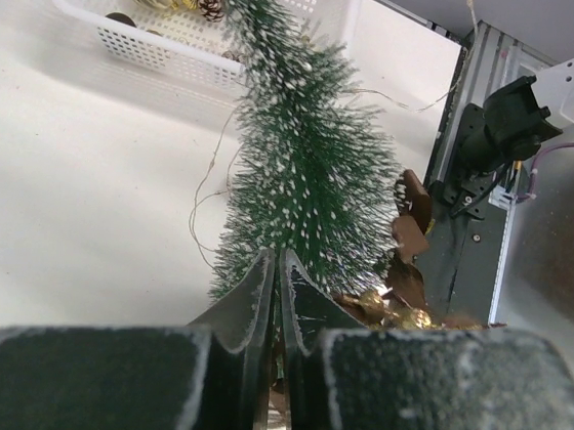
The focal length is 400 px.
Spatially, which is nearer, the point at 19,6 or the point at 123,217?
the point at 123,217

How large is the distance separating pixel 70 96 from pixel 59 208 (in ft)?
0.507

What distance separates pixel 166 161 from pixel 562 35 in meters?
0.718

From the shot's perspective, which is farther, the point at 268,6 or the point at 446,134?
the point at 446,134

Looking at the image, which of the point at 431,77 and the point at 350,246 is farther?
the point at 431,77

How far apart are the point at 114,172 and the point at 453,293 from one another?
0.457m

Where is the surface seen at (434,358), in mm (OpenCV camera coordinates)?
(12, 12, 33)

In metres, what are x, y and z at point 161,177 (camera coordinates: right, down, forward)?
(-0.156, -0.047, 0.496)

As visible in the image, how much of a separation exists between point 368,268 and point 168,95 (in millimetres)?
446

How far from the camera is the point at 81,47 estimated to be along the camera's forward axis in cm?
53.4

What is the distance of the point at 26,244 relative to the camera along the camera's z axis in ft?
1.422

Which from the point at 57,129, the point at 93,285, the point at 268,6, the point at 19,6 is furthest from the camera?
the point at 19,6

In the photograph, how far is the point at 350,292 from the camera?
0.186 meters

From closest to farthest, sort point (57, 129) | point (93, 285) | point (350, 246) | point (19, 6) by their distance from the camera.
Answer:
point (350, 246) < point (93, 285) < point (57, 129) < point (19, 6)

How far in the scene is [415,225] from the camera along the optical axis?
0.222 meters

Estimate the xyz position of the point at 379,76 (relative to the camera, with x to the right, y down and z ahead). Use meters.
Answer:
(0.148, -0.222, 0.638)

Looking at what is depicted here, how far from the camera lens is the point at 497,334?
35 millimetres

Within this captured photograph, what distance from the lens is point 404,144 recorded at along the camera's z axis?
60.1 centimetres

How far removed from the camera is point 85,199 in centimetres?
46.5

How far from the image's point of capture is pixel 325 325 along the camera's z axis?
80mm

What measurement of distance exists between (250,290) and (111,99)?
50.0 cm

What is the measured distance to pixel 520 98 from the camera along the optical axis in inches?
19.20

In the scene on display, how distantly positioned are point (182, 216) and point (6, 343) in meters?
0.462
